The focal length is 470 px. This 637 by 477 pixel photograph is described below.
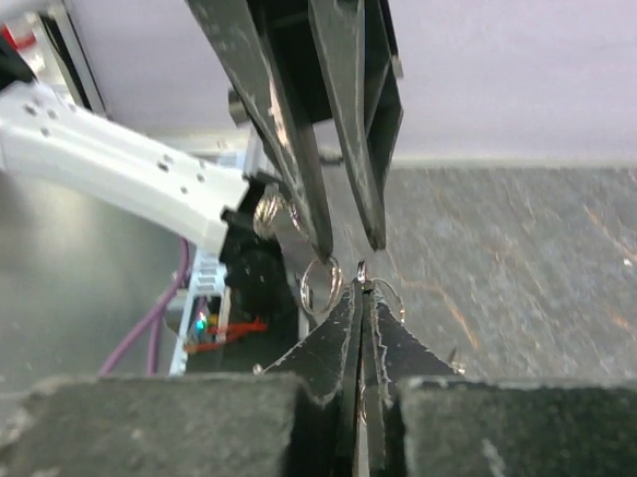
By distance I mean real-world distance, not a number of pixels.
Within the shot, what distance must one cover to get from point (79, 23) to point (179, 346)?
1.397ft

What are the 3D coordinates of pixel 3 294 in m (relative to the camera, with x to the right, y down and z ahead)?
(-0.320, 0.057, 0.517)

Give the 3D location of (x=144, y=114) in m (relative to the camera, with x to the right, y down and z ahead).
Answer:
(-0.245, -0.178, 0.703)

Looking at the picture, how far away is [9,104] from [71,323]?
219mm

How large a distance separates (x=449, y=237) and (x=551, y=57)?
0.999ft

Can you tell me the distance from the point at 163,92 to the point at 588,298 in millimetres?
608

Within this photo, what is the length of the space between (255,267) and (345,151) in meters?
0.254

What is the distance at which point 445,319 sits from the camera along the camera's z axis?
1.594 ft

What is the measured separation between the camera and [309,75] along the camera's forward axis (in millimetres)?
194

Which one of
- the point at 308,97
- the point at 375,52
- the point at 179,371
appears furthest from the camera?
the point at 179,371

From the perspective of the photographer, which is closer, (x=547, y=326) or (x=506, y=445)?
(x=506, y=445)

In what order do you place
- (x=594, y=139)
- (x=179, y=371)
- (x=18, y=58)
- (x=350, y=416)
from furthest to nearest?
(x=594, y=139) > (x=179, y=371) > (x=18, y=58) > (x=350, y=416)

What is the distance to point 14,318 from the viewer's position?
0.496m

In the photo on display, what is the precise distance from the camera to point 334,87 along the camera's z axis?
154mm

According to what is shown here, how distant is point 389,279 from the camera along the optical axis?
1.718ft

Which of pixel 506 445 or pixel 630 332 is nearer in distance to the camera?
pixel 506 445

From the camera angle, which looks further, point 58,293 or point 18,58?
point 58,293

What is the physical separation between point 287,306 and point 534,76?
1.581 feet

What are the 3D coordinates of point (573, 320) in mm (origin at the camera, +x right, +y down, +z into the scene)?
(273, 88, 479)

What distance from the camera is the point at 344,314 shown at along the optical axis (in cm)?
11.3

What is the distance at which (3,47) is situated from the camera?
0.389 m

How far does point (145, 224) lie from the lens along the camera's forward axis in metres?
0.583

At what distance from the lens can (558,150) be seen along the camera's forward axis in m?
0.733
